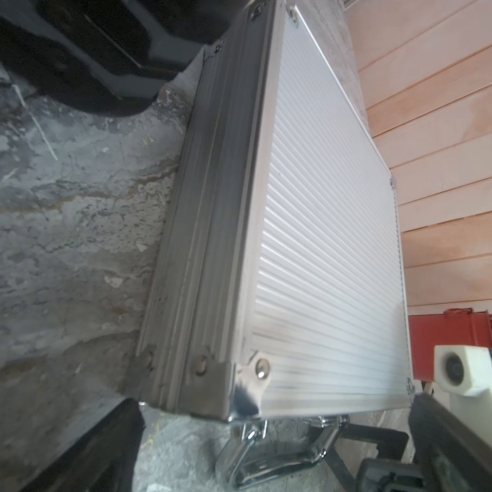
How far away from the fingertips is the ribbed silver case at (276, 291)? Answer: 38 mm
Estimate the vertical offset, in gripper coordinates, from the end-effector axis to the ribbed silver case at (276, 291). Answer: up by 26 mm
